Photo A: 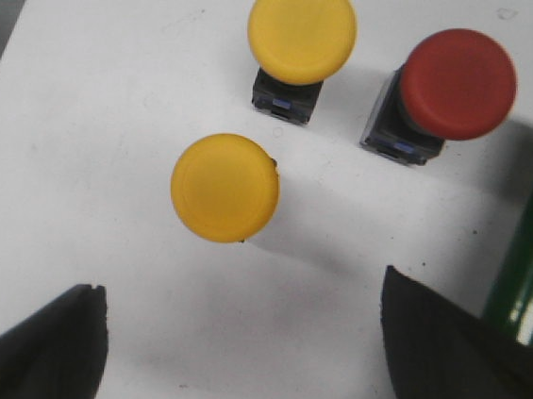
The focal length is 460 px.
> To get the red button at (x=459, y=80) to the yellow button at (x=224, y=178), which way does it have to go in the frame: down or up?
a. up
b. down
b.
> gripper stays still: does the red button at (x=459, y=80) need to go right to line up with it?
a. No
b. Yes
a.
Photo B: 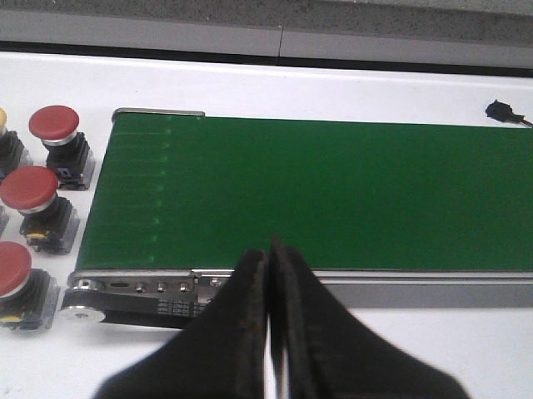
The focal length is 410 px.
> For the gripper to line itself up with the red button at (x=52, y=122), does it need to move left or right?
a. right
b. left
b.
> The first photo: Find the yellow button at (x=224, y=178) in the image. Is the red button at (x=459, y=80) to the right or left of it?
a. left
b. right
b.
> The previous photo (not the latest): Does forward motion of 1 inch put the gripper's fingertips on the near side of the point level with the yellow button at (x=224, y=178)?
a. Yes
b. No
a.
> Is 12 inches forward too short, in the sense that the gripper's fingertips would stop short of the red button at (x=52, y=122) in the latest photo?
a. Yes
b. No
b.
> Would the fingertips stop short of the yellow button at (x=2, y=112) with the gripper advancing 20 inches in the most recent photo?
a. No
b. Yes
a.
